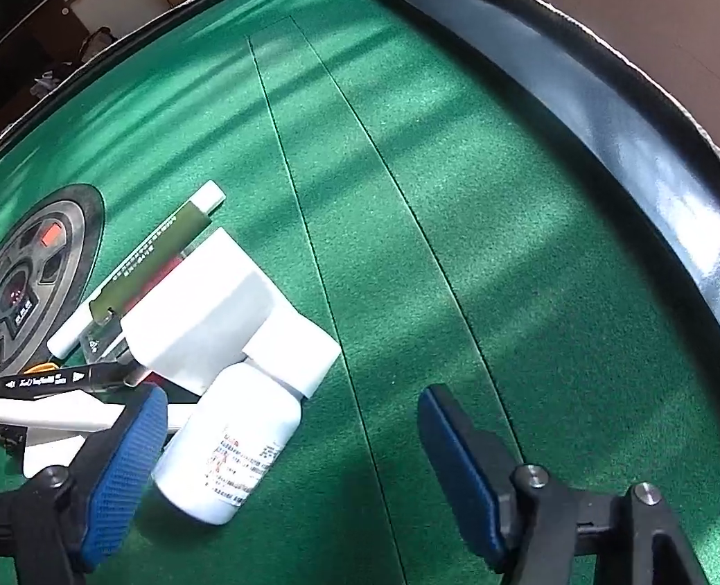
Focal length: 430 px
Which is at a greater distance from the camera, the point at 431,476 or the point at 429,97?
Answer:
point at 429,97
need distance the point at 431,476 to the point at 429,97
(in mm) Roughly is fine.
Answer:
199
how far is the point at 159,247 from the point at 64,19 in real life
(in mm) Roughly is fine.
Answer:
2478
how far apart the point at 471,186 and the point at 25,104
(in mm) Roughly is fine.
Answer:
2817
From where this photo was taken, how far away is the point at 159,247, in mm? Roughly is fine.
Answer:
192
What is the depth value of the point at 64,19, in mm? Roughly is fine.
Answer:
1543
